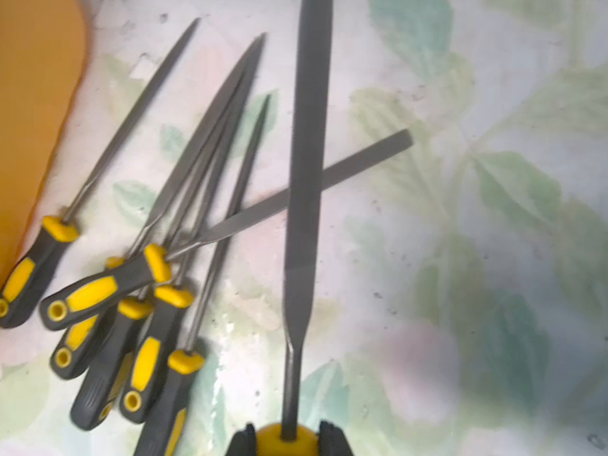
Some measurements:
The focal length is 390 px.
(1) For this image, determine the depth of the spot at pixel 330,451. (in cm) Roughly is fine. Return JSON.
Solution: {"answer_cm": 8}
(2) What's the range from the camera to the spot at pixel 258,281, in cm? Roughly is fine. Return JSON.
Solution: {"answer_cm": 18}
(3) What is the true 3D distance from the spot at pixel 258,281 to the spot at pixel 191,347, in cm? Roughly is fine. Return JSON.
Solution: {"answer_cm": 4}
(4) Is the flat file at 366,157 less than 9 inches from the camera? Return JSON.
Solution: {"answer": true}
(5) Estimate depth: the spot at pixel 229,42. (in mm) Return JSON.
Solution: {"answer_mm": 181}
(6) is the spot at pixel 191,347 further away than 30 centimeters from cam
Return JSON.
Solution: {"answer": false}
